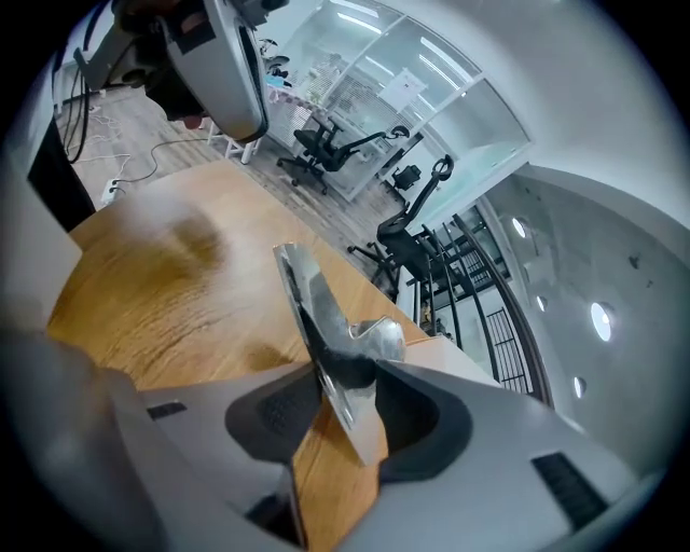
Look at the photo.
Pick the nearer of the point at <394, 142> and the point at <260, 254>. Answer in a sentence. Weighing the point at <394, 142> against the point at <260, 254> for camera distance, the nearer is the point at <260, 254>.
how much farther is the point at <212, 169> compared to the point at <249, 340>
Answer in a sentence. Measured from the camera, the point at <212, 169> sits behind the point at <249, 340> by 4.0 cm.
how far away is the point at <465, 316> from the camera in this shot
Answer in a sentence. The z-distance from the camera to the point at <465, 316> is 594.2 cm.
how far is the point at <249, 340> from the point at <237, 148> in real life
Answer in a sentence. The point at <249, 340> lies at a distance from the point at <237, 148> of about 203.0 cm.
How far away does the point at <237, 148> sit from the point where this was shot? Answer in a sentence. The distance between the camera and the point at <237, 148> comes out to 118.1 cm.
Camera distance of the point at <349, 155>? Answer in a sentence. The point at <349, 155> is at a depth of 145.2 cm.
